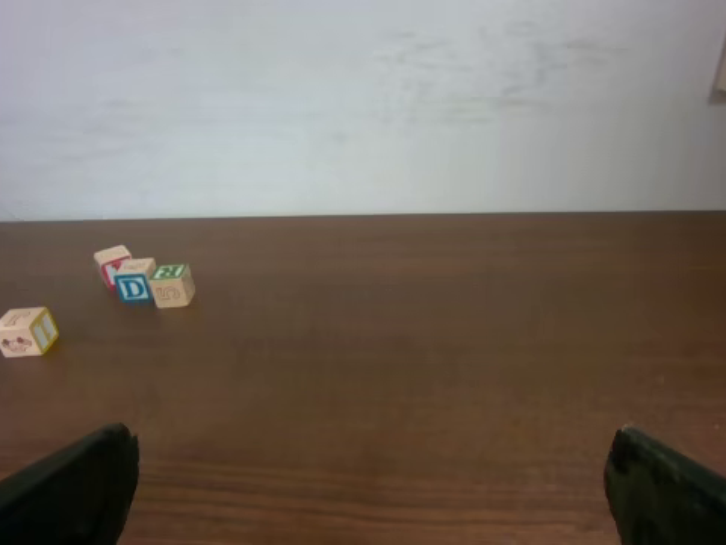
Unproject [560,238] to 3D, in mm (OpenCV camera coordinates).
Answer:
(219, -38, 541)

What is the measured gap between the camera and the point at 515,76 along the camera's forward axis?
53.8 cm

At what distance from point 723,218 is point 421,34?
40.8cm

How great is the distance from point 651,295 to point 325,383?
0.984ft

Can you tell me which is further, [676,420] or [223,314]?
[223,314]

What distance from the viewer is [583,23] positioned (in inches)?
19.88

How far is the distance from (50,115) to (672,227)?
752 mm

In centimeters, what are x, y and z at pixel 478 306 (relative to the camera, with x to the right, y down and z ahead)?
(10.3, 3.0, 43.3)

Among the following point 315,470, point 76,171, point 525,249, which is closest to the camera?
point 315,470

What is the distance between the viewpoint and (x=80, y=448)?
80 mm

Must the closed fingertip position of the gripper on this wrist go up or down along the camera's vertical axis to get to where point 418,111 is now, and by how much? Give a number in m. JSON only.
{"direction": "up", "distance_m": 0.221}

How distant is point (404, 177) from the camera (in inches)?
23.92

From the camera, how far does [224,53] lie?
0.55 m

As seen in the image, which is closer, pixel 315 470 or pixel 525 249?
pixel 315 470

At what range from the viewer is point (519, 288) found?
1.491ft

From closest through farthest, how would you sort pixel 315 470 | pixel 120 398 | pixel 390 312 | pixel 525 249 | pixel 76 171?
pixel 315 470, pixel 120 398, pixel 390 312, pixel 525 249, pixel 76 171

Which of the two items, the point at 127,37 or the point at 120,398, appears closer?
the point at 120,398

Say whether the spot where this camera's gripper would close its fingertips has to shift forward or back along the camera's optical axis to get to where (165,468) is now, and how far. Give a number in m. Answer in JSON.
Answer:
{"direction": "forward", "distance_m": 0.204}

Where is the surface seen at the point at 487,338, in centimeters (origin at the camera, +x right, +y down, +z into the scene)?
(10.1, 5.3, 39.3)

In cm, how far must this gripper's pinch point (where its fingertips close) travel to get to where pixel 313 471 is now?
21.6

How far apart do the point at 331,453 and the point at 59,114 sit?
0.56 m

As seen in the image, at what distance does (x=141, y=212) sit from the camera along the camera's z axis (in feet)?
2.16

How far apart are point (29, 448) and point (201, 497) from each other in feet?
0.43

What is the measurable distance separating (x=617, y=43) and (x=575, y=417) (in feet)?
1.34

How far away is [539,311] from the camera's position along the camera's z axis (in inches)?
16.57

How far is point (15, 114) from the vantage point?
606 mm

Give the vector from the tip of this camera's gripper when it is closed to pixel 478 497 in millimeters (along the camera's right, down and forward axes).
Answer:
(63, 90, 175)
